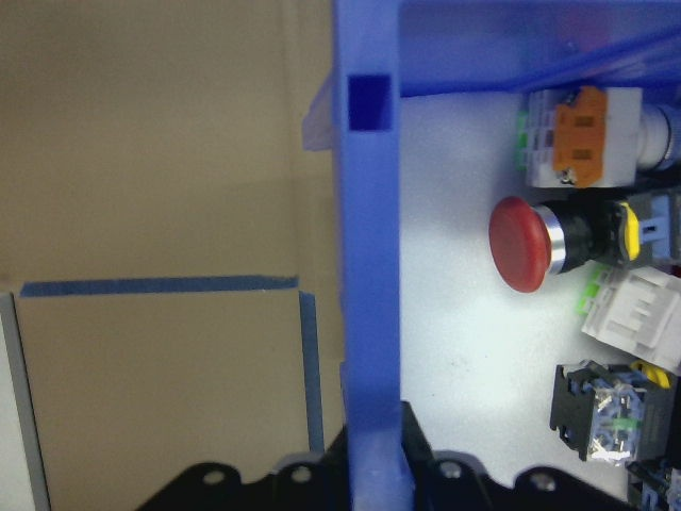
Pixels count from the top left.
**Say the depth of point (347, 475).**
115 millimetres.

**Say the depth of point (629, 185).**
227 millimetres.

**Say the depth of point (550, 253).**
226 millimetres.

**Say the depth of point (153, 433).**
329 millimetres.

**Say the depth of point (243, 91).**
293 millimetres.

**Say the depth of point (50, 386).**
325 millimetres.

